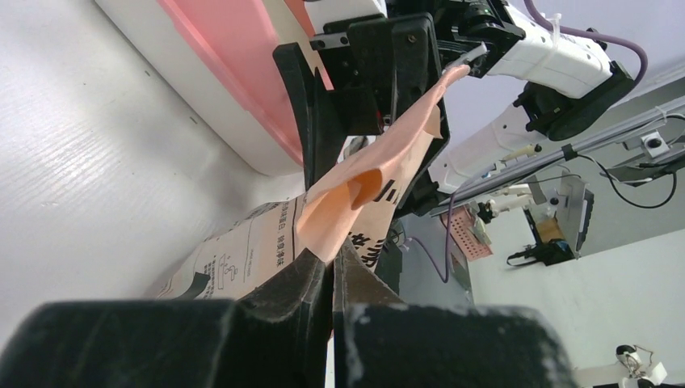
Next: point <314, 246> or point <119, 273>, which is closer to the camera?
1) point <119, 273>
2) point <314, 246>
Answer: 2
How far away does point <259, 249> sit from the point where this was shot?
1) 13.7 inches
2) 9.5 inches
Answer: 2
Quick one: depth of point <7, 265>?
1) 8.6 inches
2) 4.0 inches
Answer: 1
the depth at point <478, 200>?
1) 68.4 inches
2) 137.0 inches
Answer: 1
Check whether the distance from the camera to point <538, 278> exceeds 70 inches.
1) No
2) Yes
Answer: 2
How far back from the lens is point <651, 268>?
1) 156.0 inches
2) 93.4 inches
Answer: 2
